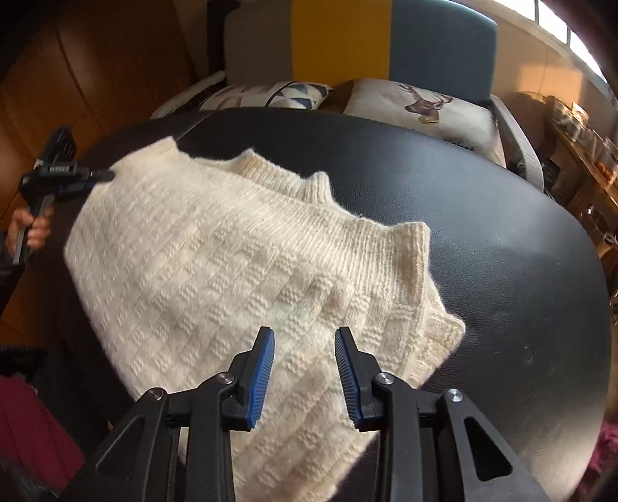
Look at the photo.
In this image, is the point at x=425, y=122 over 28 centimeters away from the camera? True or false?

true

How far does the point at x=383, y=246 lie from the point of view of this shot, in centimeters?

Roughly 20 centimeters from the viewpoint.

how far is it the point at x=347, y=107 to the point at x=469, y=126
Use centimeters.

My estimate is 39 centimeters.

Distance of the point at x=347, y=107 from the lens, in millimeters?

The camera is 619 millimeters from the point at x=347, y=107.

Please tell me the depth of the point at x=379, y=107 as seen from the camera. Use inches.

22 inches.

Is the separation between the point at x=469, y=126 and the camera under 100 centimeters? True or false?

true

